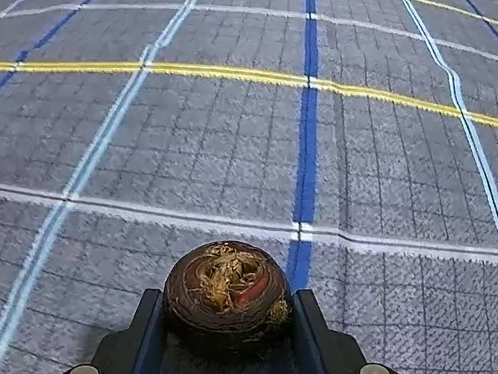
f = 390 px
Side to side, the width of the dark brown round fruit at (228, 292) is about 0.036 m.
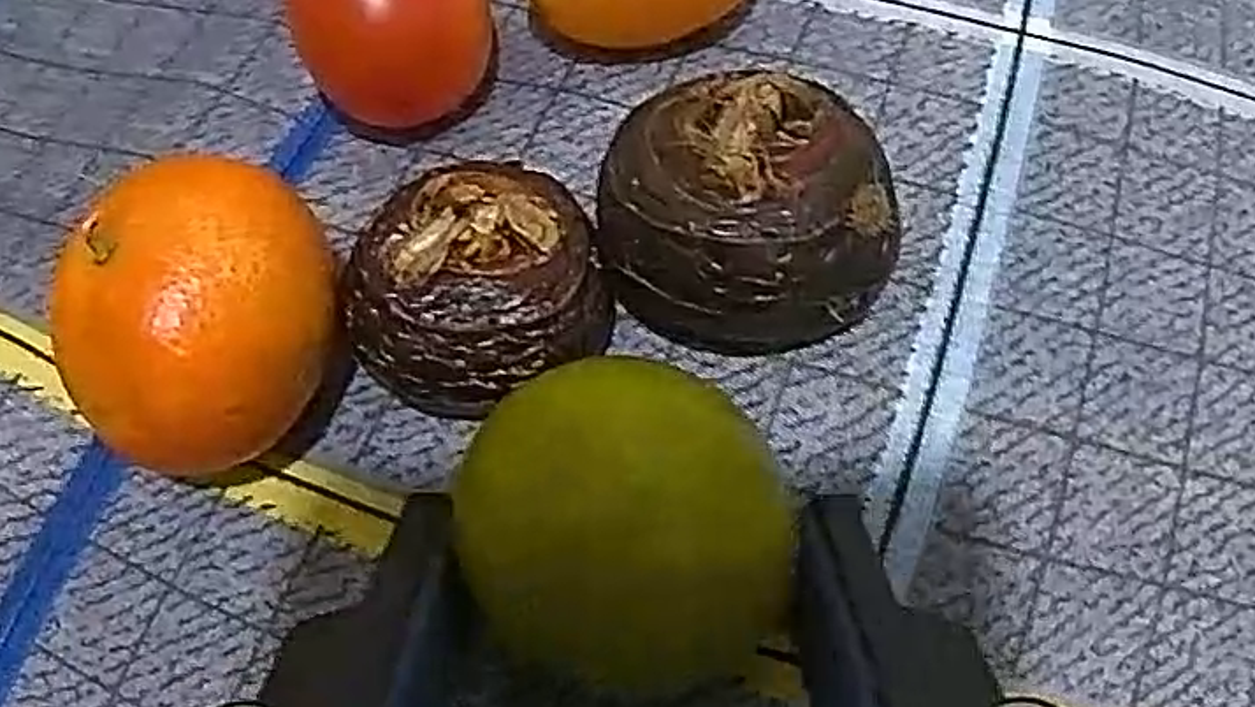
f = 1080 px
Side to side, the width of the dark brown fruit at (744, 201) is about 0.038 m.
